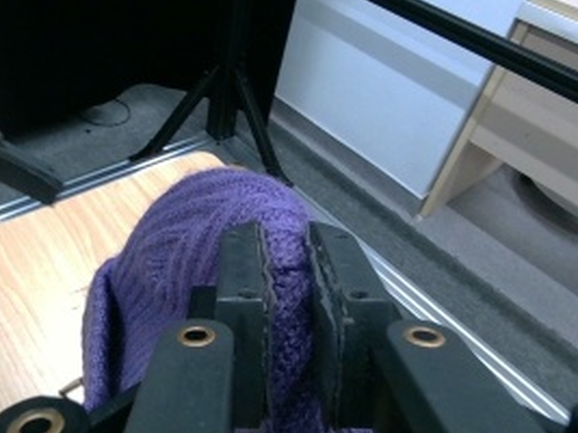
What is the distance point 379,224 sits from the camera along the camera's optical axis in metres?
1.60

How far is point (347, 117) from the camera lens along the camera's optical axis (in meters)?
1.71

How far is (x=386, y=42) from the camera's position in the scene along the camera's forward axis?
1.48m

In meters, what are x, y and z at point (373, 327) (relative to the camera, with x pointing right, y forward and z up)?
(0.014, 0.079, -0.018)

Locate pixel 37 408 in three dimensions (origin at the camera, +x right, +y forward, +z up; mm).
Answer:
(-31, 55, -24)

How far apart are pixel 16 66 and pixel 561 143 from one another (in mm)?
1621

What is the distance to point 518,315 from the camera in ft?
4.65

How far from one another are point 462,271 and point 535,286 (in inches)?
8.93

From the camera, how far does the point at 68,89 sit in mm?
1648

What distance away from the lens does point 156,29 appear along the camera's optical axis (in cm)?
175.1

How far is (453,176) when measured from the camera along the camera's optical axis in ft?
5.21

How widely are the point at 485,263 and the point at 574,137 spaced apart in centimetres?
46.3

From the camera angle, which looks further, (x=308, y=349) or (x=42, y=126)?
(x=42, y=126)

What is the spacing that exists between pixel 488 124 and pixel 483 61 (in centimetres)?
17.8

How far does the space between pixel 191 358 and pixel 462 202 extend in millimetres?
1810

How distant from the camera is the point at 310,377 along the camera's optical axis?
3.59 inches

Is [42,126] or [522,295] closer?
[522,295]

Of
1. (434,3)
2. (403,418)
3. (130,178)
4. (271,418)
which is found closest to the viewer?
(403,418)

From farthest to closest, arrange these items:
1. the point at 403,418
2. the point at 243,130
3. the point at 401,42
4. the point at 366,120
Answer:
the point at 243,130 → the point at 366,120 → the point at 401,42 → the point at 403,418

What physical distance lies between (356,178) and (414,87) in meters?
0.40

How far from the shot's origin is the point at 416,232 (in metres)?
1.60

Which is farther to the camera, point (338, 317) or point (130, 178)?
point (130, 178)

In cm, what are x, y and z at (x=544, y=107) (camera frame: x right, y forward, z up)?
(65.2, 128.2, 28.0)
